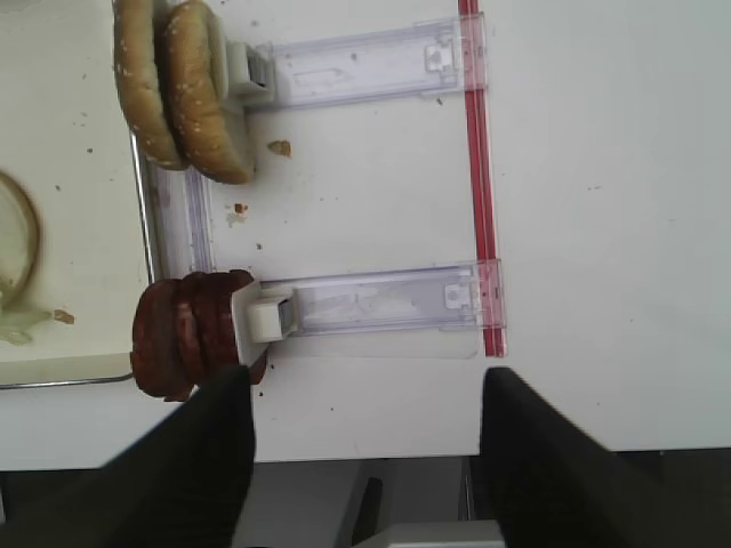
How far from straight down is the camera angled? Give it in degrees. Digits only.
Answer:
10
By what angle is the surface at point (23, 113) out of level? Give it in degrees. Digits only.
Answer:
1
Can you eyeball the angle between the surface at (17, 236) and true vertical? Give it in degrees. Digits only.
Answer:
81
